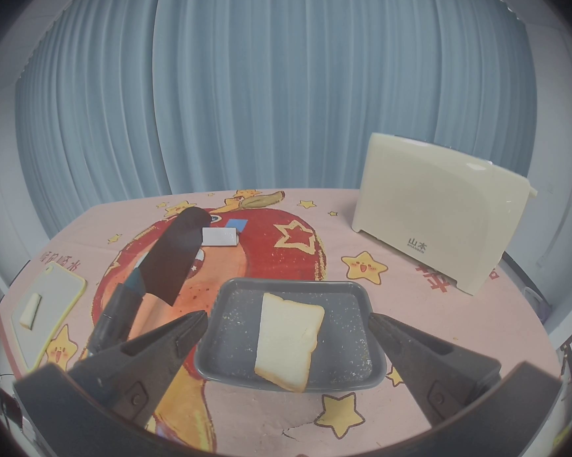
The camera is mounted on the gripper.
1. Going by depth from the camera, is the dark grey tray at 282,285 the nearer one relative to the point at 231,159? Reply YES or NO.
YES
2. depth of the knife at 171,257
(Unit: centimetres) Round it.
17
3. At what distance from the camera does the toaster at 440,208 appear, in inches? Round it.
6
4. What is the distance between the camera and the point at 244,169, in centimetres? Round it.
92
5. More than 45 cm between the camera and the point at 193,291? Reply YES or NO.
NO
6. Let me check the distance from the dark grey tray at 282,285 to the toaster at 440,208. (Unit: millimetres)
208
